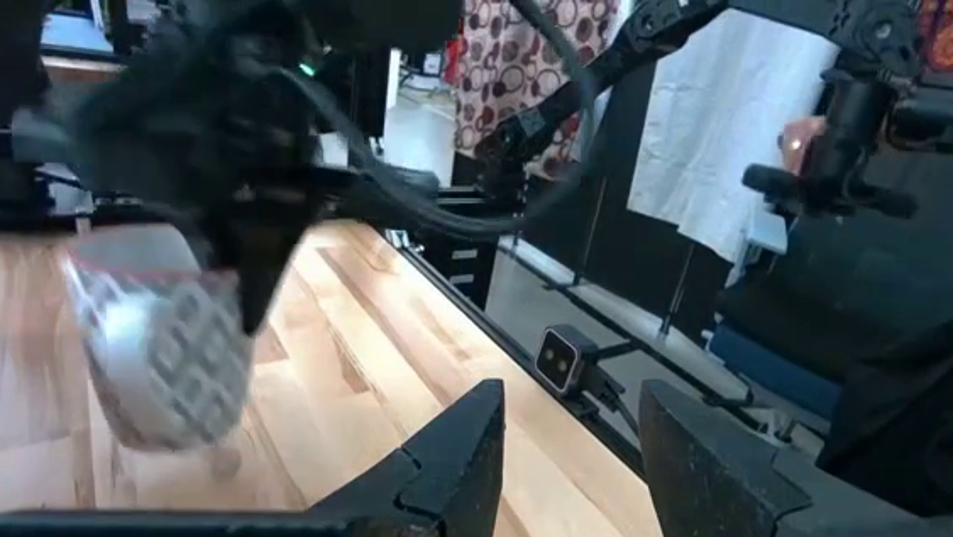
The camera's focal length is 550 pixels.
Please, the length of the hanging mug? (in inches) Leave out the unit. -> 4.5
